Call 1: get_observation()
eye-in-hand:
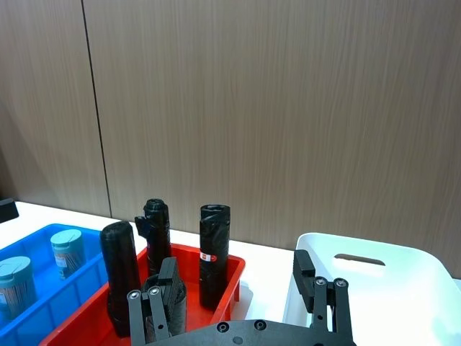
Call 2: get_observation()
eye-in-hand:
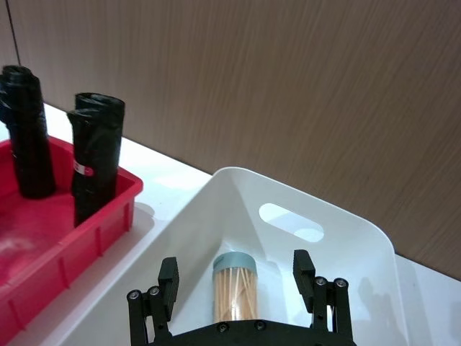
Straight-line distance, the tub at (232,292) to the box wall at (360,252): 148mm.
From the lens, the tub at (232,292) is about 281mm away.
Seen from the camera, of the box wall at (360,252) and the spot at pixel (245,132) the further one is the spot at pixel (245,132).
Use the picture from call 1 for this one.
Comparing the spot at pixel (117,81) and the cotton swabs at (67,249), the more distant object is the spot at pixel (117,81).
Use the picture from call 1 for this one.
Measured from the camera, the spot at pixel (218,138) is 595mm away.
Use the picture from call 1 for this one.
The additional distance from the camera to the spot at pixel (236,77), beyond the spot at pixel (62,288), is 152mm.
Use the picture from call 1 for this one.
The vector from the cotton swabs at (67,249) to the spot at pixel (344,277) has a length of 469mm.
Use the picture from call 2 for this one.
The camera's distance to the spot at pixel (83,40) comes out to 474mm.
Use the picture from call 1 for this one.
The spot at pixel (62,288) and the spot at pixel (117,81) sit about 432mm from each other.
